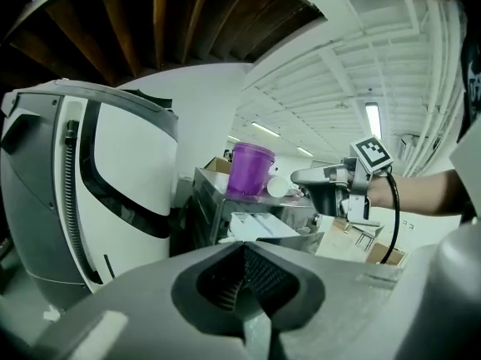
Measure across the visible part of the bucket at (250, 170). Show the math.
Actual span ≈ 14.5 cm
Opposite edges: (231, 167), (268, 176)
Apparent span = √((268 - 231)² + (176 - 167)²) = 38 px
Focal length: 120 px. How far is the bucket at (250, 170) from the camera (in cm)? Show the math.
Depth = focal length × actual span / apparent span = 120 × 14.5 / 38 = 45.8 cm
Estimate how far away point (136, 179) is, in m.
0.300
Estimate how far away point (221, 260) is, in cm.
7.9
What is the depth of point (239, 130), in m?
4.951
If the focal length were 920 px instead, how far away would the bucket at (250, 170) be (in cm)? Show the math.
Depth = focal length × actual span / apparent span = 920 × 14.5 / 38 = 351.1 cm
